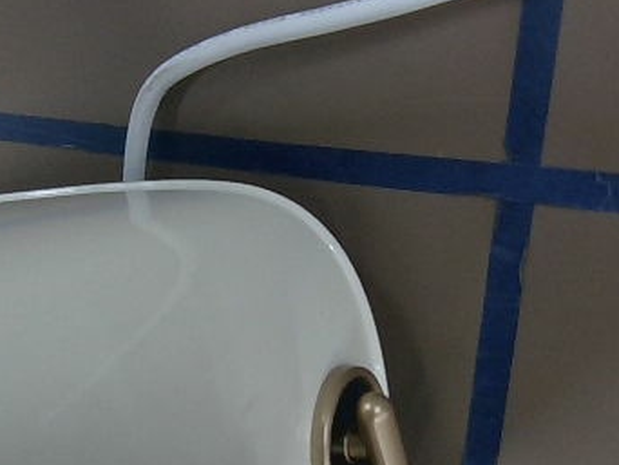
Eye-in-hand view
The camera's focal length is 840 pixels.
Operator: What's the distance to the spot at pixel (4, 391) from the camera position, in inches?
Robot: Around 5.3 in
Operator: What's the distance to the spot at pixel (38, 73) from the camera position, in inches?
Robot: Around 11.5 in
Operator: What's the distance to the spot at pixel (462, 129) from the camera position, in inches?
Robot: Around 9.0 in
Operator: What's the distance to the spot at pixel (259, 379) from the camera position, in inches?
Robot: Around 7.1 in
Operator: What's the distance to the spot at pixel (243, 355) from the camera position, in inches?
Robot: Around 7.0 in
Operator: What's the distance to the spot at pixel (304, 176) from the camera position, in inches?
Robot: Around 9.9 in
